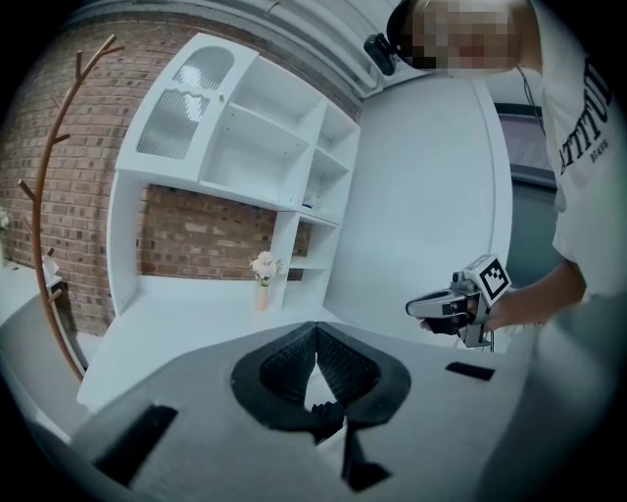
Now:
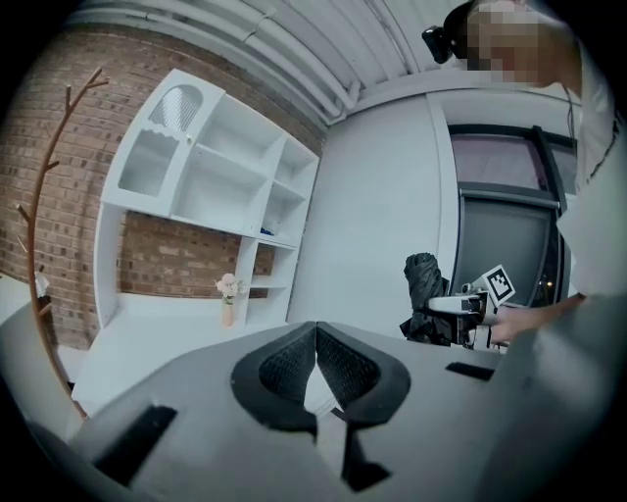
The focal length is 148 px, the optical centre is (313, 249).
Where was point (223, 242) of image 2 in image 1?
[256, 219]
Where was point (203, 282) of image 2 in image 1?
[233, 263]
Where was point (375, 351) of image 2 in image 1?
on the gripper
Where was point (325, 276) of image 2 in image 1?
[365, 260]
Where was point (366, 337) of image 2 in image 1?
on the gripper
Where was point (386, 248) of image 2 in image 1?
[437, 230]
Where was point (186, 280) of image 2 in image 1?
[215, 261]
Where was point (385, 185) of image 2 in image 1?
[433, 161]
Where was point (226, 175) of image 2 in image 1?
[261, 144]
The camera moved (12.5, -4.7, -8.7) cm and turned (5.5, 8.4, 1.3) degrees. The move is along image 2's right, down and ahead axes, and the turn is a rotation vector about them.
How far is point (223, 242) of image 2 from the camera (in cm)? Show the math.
Match in image 1: (256, 219)
Lens distortion: too large to triangulate
Depth by eye ≈ 87.4 cm
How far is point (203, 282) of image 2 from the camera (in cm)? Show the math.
Match in image 1: (233, 263)
Lens distortion: too large to triangulate
Depth by eye ≈ 80.1 cm
